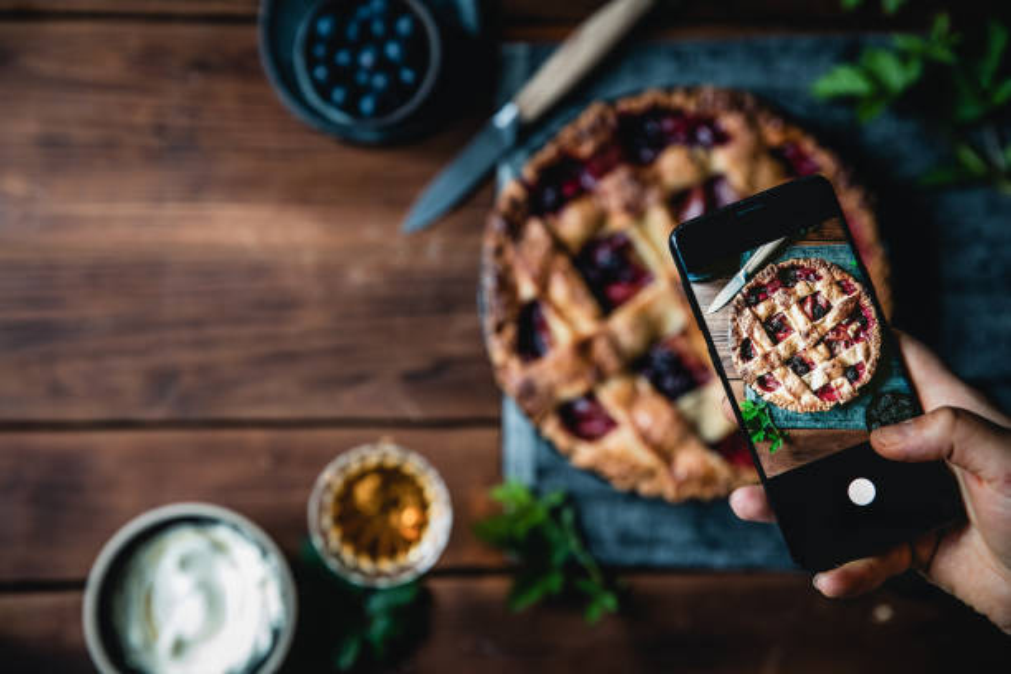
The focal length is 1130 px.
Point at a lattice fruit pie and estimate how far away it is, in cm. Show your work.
Location: (625, 283)
Endpoints: (588, 468), (681, 91)
Span in pixels = √((681 - 588)² + (468 - 91)²) = 388 px
True span ≈ 23.2 cm
Depth = focal length × true span / span in pixels = 1130 × 23.2 / 388 = 67.6 cm
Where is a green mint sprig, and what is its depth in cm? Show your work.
Location: (545, 550)
Endpoints: (493, 489), (602, 617)
Span in pixels = √((602 - 493)² + (617 - 489)²) = 168 px
True span ≈ 10.1 cm
Depth = focal length × true span / span in pixels = 1130 × 10.1 / 168 = 67.9 cm
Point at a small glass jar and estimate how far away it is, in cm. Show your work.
Location: (380, 514)
Endpoints: (364, 445), (393, 585)
Span in pixels = √((393 - 364)² + (585 - 445)²) = 143 px
True span ≈ 8.9 cm
Depth = focal length × true span / span in pixels = 1130 × 8.9 / 143 = 70.3 cm
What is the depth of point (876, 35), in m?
0.714
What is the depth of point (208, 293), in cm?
71.4
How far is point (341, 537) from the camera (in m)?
0.695
